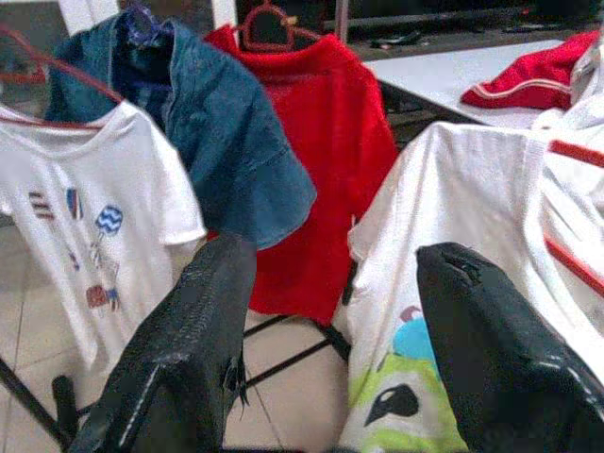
| the point at column 375, row 92 range from camera | 563 millimetres. |
| which farther the point at column 494, row 296 or the point at column 210, row 128 | The point at column 210, row 128. |
| camera-to-point at column 169, row 131 distance | 464 millimetres. |
